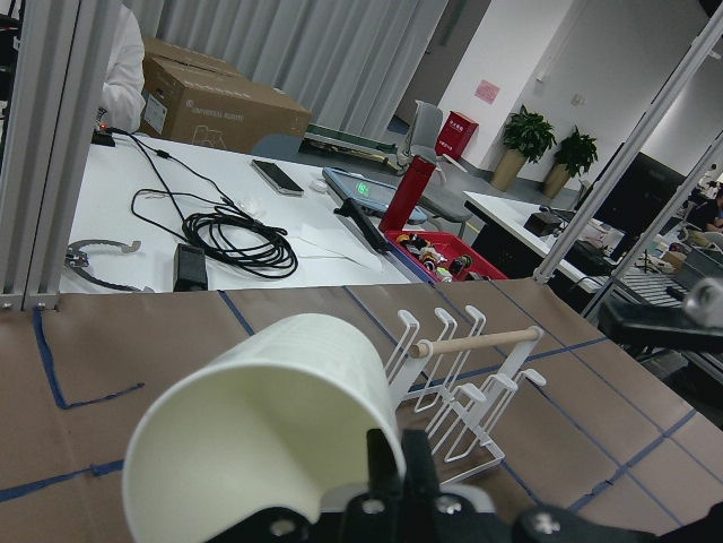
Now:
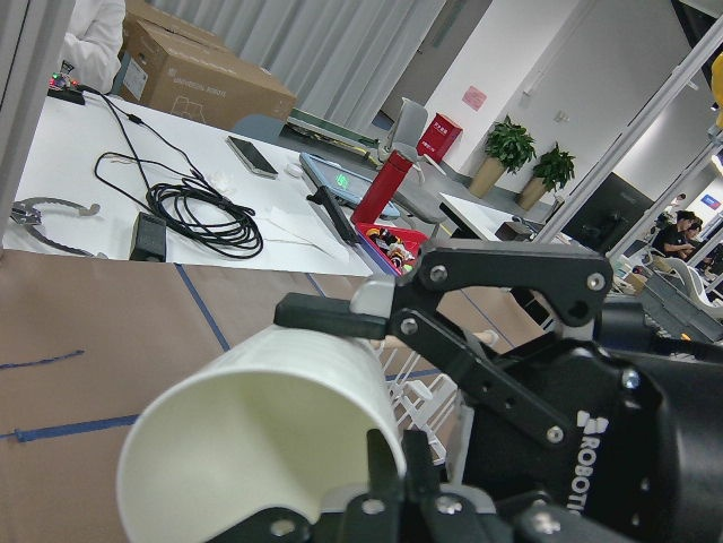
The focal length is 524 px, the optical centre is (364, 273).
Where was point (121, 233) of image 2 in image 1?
[163, 266]
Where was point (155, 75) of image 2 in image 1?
[174, 108]
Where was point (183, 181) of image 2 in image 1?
[215, 209]
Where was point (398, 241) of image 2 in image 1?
[428, 244]
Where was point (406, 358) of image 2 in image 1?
[452, 361]
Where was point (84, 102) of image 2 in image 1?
[114, 143]
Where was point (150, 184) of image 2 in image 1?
[185, 216]
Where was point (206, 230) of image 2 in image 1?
[242, 254]
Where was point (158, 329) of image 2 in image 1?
[210, 356]
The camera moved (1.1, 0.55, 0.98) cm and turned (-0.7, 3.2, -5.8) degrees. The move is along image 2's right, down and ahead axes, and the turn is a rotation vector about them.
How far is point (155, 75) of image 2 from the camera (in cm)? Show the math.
In image 1: (174, 108)
Lens distortion: small
Corrected for the turn = (174, 108) rotated by (0.7, -3.2, 5.8) degrees = (158, 77)
Shift in x = 158 - 155 = 3 px, too small to triangulate
Depth: about 266.0 cm
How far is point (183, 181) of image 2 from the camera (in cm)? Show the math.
In image 1: (215, 209)
Lens distortion: small
Corrected for the turn = (215, 209) rotated by (0.7, -3.2, 5.8) degrees = (190, 185)
Shift in x = 190 - 183 = 7 px, too small to triangulate
Depth: about 106.2 cm
